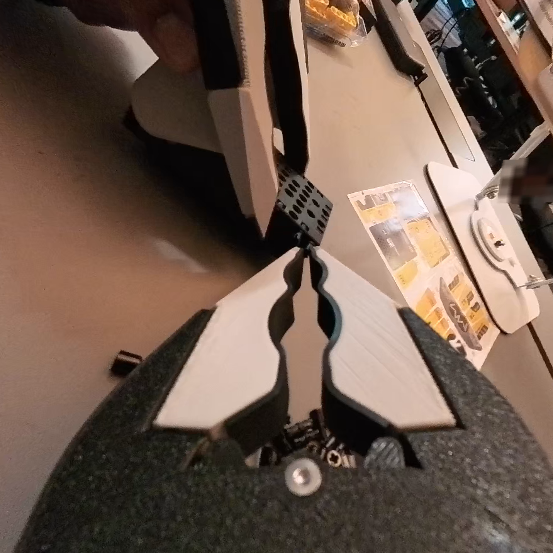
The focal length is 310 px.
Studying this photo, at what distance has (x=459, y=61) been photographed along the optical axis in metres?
1.667

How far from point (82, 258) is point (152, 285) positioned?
2.8 cm

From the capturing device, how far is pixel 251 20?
4.40 inches

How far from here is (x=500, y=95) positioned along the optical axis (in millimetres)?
1579

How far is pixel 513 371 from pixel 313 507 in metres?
0.349

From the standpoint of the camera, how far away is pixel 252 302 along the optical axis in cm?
10.0

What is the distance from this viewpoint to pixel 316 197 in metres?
0.182

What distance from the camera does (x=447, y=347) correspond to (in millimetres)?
78

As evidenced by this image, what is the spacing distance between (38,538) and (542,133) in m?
0.435

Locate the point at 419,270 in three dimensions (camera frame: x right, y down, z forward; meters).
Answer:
(0.133, -0.006, 0.273)

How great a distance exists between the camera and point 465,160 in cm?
46.2

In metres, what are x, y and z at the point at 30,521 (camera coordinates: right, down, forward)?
(-0.039, 0.040, 0.055)

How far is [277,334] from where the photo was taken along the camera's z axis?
0.087 metres

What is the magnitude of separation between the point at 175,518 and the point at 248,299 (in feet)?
0.199

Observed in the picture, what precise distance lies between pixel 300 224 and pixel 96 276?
0.092 metres

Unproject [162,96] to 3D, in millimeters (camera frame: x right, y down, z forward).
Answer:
(-45, -73, 134)

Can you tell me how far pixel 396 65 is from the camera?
17.14 inches

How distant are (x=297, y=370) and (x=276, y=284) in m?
0.078
